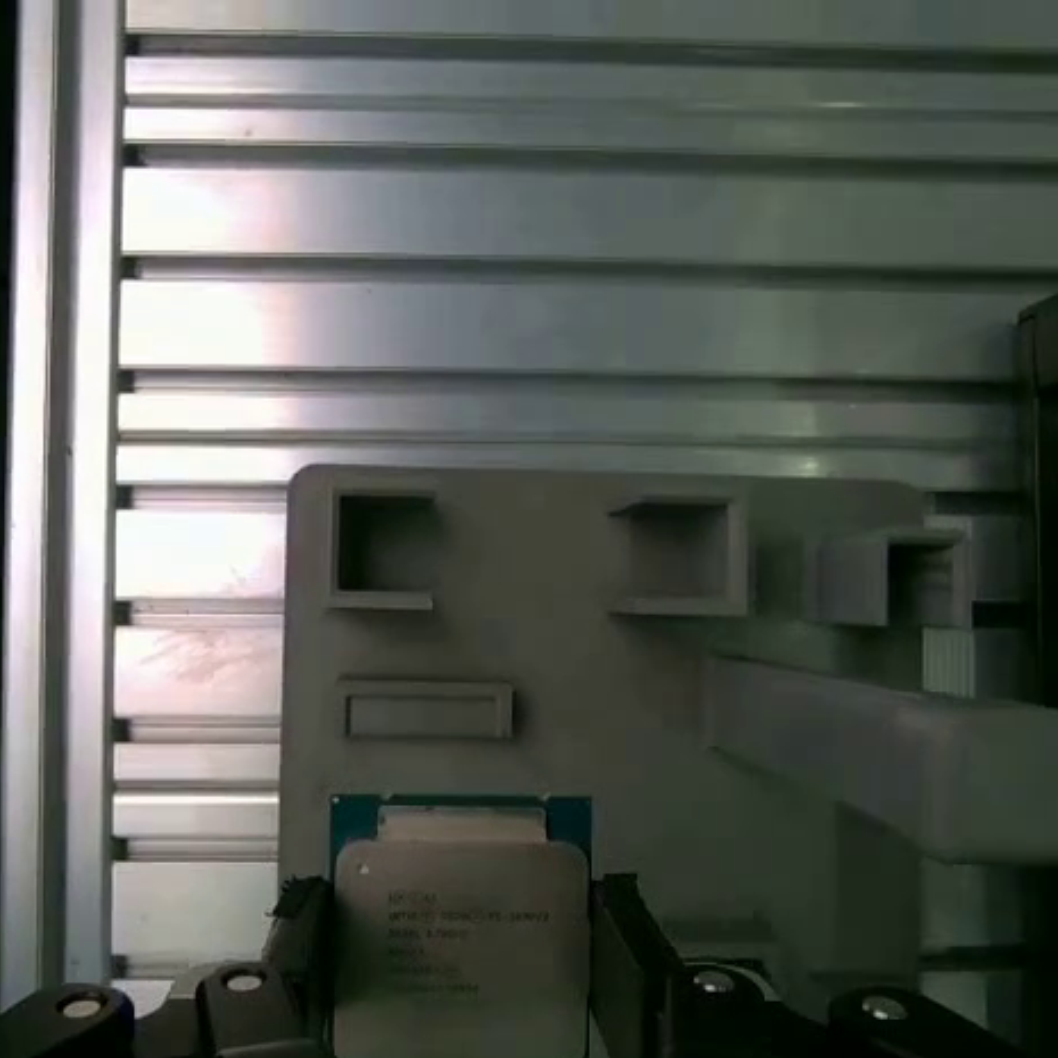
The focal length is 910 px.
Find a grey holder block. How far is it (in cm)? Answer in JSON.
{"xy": [970, 779], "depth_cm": 16.5}
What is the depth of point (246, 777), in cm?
30.6
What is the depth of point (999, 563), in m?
0.314
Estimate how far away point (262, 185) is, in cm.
31.4
